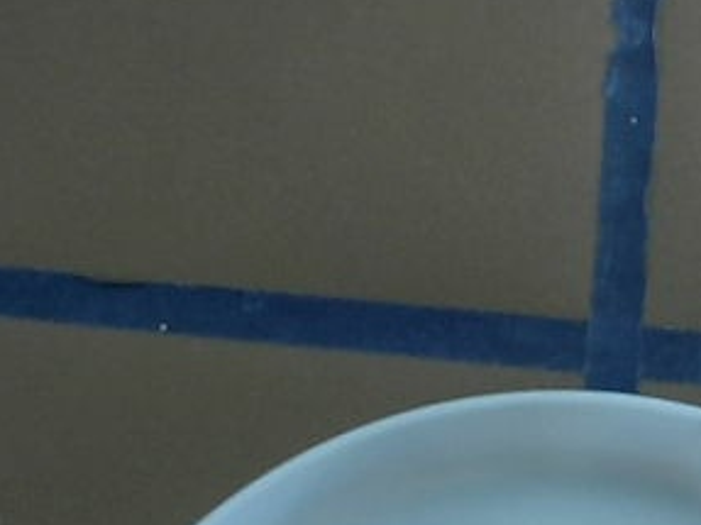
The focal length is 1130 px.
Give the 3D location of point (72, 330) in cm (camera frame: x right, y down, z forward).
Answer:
(-5.3, 1.3, 21.6)

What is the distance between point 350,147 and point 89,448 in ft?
0.246

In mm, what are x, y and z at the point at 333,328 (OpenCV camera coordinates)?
(-3, 12, 211)

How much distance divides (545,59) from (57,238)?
99mm

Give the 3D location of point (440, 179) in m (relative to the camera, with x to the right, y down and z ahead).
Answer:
(0.017, -0.016, 0.214)

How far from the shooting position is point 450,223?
0.697ft

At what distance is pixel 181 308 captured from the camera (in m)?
0.215

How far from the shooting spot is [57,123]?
8.87 inches

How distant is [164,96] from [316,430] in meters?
0.072

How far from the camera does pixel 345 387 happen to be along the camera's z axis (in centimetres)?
20.8

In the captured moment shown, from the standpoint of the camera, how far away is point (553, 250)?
209 millimetres

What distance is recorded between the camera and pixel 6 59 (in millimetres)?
229

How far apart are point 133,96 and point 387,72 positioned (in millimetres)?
50

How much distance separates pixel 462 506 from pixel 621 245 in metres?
0.057

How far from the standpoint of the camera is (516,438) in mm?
189

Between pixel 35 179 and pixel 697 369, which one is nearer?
pixel 697 369

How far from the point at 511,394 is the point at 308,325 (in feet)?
0.142

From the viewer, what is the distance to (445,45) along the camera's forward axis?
220 millimetres

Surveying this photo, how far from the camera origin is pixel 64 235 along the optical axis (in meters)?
0.220
